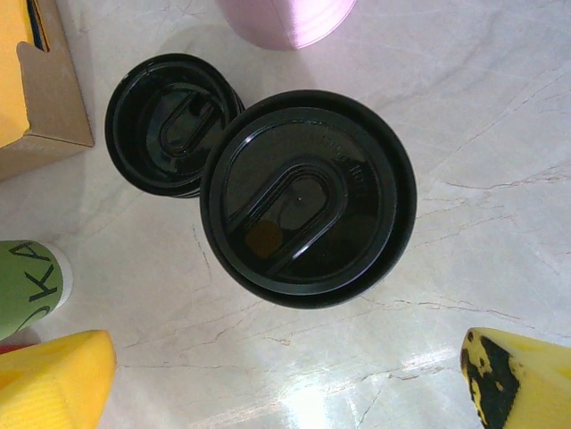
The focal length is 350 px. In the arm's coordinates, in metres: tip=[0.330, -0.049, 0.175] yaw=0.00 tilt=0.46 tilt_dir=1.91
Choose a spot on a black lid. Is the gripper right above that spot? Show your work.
Black lid: pixel (308, 192)
Where the gripper would land: (306, 299)
Gap right in the picture ≈ 0.002 m
Gap up in the picture ≈ 0.043 m
Picture right, in the arm's axes = (cos(yaw), sin(yaw)) = (cos(0.00), sin(0.00)) = (1.000, 0.000)
Picture up, in the arm's axes = (-sin(yaw), cos(yaw)) = (0.000, 1.000)
Move = gap right × picture right + gap up × picture up = 0.002 × (1.000, 0.000) + 0.043 × (0.000, 1.000) = (0.002, 0.043) m
Goal = tip + move = (0.330, -0.049) + (0.002, 0.043) = (0.332, -0.006) m
Distance to move = √(0.002² + 0.043²) = 0.043 m
Lined up (within 0.02 m)? 0.043 ≥ 0.02, so no
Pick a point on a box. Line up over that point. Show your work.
Box: pixel (58, 133)
Where the gripper would land: (306, 299)
Gap right in the picture ≈ -0.184 m
Gap up in the picture ≈ 0.091 m
Picture right, in the arm's axes = (cos(yaw), sin(yaw)) = (cos(0.00), sin(0.00)) = (1.000, 0.000)
Picture up, in the arm's axes = (-sin(yaw), cos(yaw)) = (0.000, 1.000)
Move = gap right × picture right + gap up × picture up = -0.184 × (1.000, 0.000) + 0.091 × (0.000, 1.000) = (-0.184, 0.091) m
Goal = tip + move = (0.330, -0.049) + (-0.184, 0.091) = (0.146, 0.042) m
Distance to move = √((-0.184)² + 0.091²) = 0.205 m
Lined up before moving (within 0.02 m)? 0.205 ≥ 0.02, so no
